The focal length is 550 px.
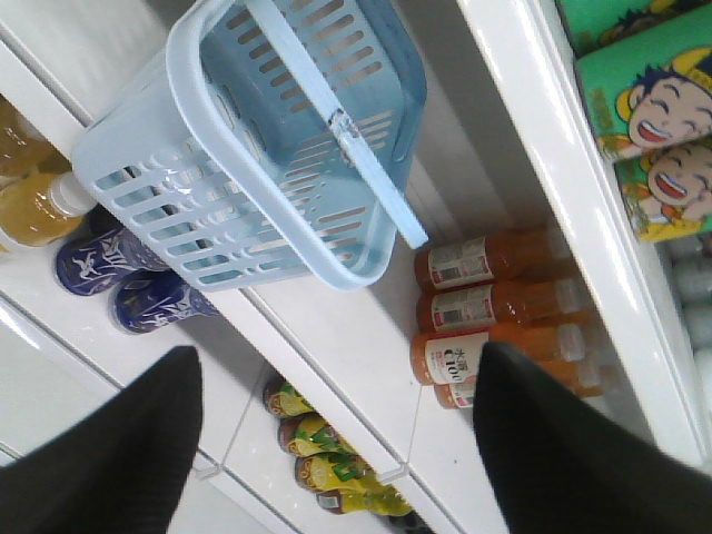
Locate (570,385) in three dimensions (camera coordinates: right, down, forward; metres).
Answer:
(0.268, 0.164, 0.648)

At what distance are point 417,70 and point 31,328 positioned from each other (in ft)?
1.653

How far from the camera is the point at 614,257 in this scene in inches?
13.97

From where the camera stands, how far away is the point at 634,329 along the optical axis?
389 millimetres

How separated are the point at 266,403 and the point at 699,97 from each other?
734 millimetres

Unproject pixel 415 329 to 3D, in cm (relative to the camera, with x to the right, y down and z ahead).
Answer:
(9.8, 11.3, 73.2)

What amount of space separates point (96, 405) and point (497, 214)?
60.7 cm

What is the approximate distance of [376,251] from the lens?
0.382 metres

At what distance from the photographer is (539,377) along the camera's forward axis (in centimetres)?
9.9

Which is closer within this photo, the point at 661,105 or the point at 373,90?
the point at 661,105

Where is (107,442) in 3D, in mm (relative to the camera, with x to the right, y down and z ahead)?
(-33, 28, 78)

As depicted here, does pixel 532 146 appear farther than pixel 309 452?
No

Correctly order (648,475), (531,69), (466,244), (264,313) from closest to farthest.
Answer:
(648,475)
(531,69)
(264,313)
(466,244)

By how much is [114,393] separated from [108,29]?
0.467 meters

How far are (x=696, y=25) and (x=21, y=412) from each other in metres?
0.814

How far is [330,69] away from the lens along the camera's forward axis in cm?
52.5

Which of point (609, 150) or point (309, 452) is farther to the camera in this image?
point (309, 452)

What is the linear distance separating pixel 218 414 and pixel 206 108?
0.643 m

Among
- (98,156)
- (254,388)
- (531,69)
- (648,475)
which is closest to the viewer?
(648,475)

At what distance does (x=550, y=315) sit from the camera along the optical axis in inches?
25.52

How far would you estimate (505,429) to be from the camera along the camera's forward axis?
0.103 m

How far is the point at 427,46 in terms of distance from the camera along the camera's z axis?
65.8cm

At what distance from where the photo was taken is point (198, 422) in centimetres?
11.2
